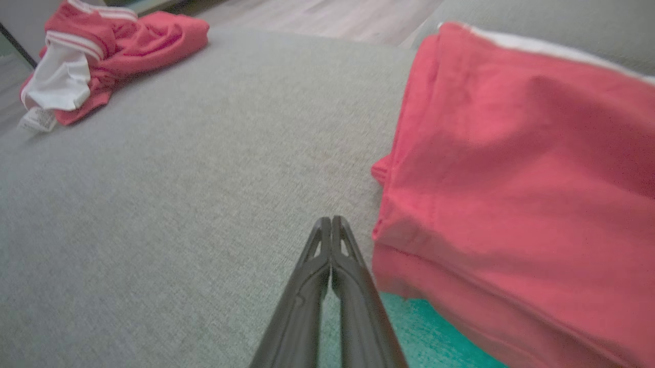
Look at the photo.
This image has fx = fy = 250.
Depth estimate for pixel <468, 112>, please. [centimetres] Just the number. 9.7
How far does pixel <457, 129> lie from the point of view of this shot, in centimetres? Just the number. 9.2
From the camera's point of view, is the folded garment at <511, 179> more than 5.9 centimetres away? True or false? true
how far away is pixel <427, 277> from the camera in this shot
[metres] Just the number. 0.094
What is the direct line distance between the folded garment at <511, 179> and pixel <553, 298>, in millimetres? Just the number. 43
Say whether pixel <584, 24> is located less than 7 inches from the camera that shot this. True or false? false
